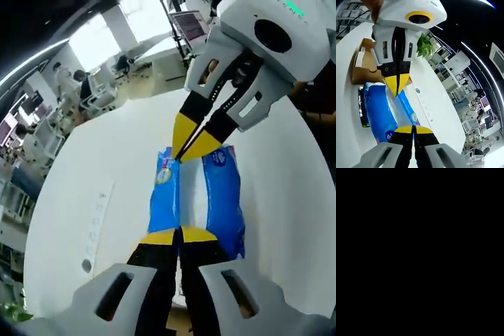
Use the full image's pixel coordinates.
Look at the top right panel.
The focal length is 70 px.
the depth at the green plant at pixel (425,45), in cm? around 61 centimeters
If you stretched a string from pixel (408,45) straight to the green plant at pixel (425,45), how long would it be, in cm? around 59 centimeters
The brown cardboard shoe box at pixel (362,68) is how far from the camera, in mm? around 183 millimeters
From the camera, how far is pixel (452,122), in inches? around 22 inches
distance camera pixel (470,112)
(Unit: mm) around 1895 millimeters
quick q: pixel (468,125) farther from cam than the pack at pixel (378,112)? yes
